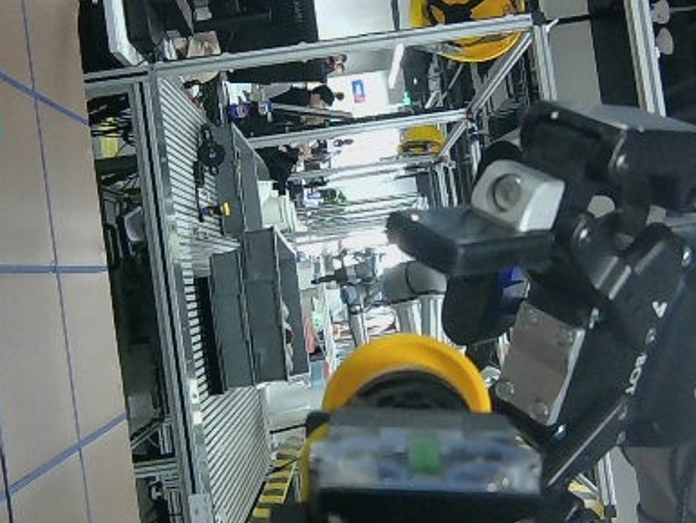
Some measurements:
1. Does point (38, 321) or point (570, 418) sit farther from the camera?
Point (38, 321).
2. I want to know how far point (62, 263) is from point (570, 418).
Straight line: 1023 millimetres.
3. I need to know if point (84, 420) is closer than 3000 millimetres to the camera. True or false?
true
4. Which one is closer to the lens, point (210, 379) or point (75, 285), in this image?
The nearer one is point (75, 285).
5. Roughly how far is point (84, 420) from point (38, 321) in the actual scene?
I'd say 192 millimetres.
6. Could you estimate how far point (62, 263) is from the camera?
Its depth is about 1160 millimetres.
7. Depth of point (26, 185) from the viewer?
Close to 1065 millimetres.
